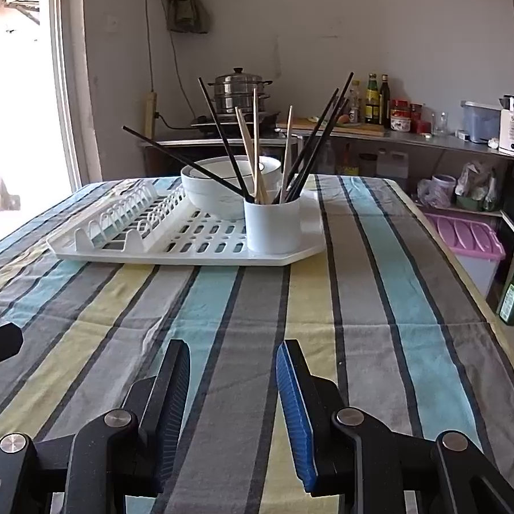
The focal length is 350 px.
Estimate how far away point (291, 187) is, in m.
0.415
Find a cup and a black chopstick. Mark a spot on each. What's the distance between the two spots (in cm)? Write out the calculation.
Cup: pixel (272, 226), depth ~ 39.5 cm
Black chopstick: pixel (247, 194), depth ~ 40.6 cm
Difference in the image plane ~ 4.7 cm
Depth difference = 40.6 - 39.5 = 1.1 cm
Distance = sqrt(difference in the image plane**2 + depth difference**2) = sqrt(4.7**2 + 1.1**2) = 4.8 cm
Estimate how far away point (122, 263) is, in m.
0.440
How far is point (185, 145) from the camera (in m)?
1.485
